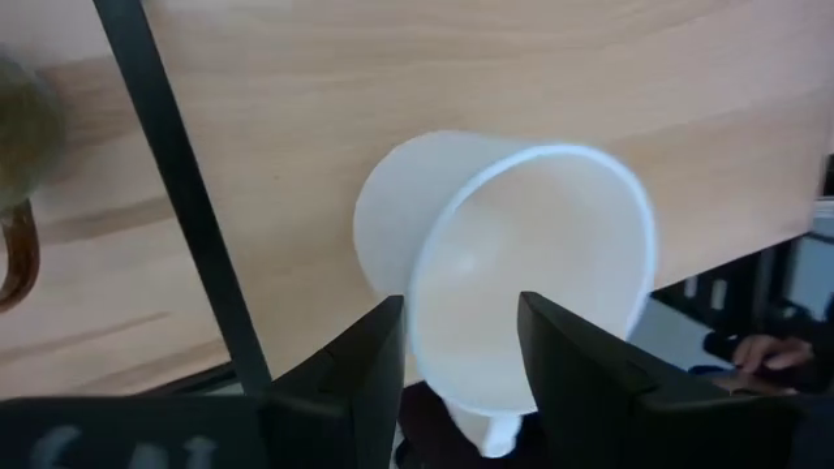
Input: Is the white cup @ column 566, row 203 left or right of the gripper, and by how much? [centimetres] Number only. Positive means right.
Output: 4.6
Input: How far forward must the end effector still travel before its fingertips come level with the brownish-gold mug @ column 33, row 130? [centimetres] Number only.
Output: 11.5
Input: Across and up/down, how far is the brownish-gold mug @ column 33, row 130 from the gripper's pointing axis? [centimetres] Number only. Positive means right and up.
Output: (-20.3, 3.5)
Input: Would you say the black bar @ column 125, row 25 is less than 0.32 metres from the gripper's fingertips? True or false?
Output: True.
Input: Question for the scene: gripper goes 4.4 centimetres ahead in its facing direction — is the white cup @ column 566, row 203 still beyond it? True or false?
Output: True.
